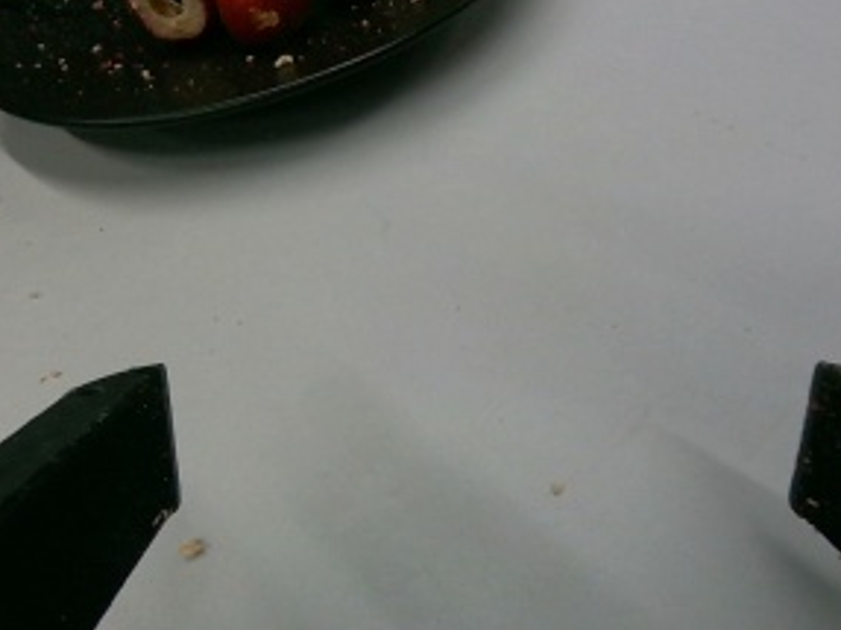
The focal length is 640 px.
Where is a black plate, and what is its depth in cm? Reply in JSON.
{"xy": [65, 63], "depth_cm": 20.9}
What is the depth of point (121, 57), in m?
0.21
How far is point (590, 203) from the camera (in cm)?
15.5
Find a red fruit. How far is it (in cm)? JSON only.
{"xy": [276, 13], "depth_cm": 19.5}
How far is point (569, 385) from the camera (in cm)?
12.7
